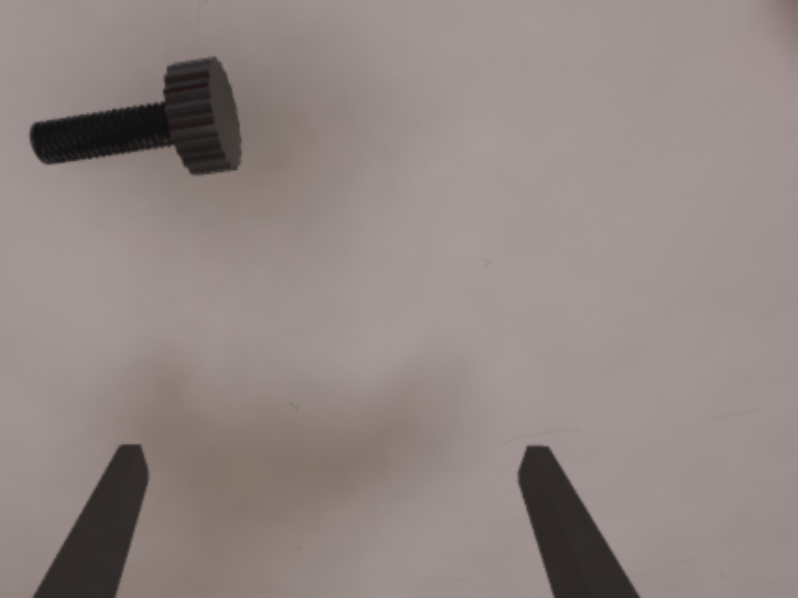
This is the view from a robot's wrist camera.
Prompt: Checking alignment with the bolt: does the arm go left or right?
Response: left

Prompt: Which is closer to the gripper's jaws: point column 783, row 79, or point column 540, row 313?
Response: point column 540, row 313

